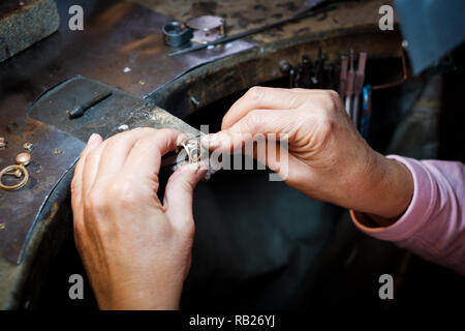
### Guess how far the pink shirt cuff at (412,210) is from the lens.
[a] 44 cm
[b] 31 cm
[a]

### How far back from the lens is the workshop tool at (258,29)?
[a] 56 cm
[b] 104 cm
[a]

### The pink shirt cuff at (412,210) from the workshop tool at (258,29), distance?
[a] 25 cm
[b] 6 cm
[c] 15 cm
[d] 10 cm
[a]

